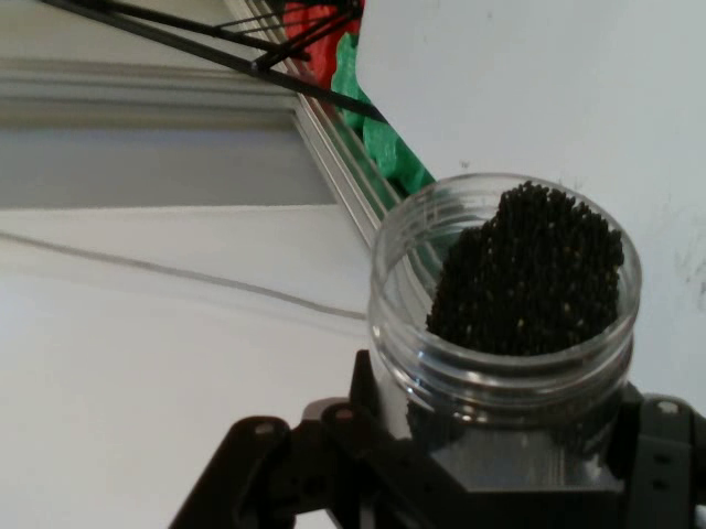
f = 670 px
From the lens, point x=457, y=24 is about 60.2 cm away.
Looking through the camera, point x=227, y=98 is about 109.2 cm away.
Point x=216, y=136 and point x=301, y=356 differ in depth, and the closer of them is point x=301, y=356.
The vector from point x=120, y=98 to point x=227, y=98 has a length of 16.6 cm.
